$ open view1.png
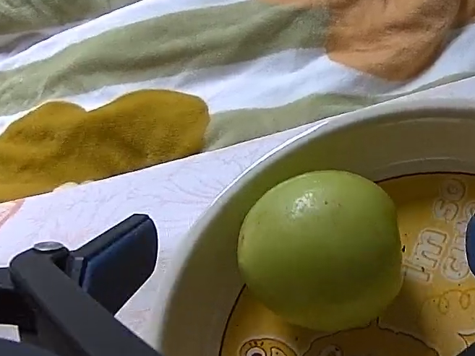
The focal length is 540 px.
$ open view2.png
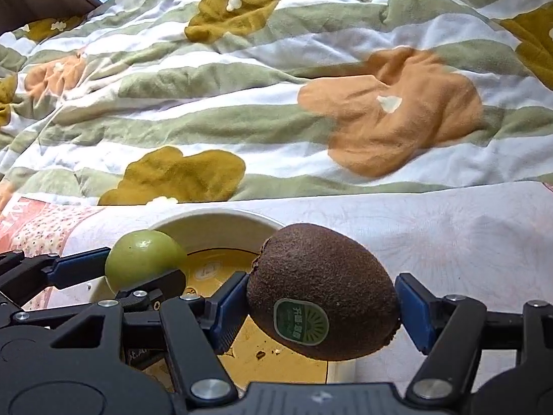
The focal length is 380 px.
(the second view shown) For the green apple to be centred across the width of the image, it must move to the right.
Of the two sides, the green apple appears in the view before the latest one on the right.
